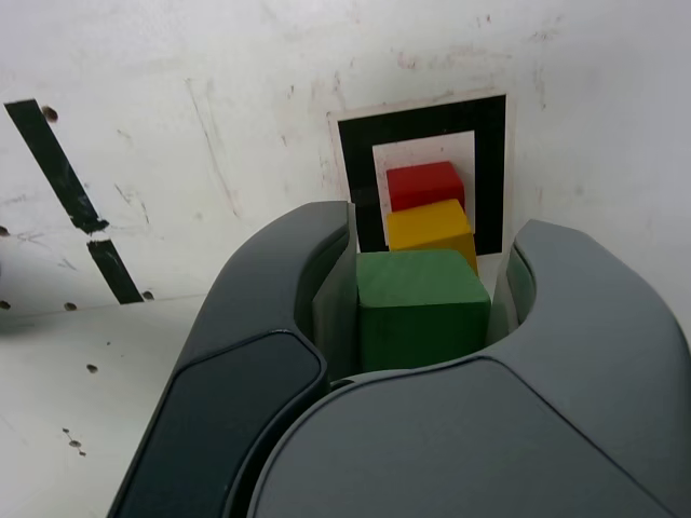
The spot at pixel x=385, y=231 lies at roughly 28.5 cm from the camera.
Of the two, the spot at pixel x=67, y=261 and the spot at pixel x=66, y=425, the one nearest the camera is the spot at pixel x=67, y=261.
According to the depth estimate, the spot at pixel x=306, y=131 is 25.1 cm from the camera.
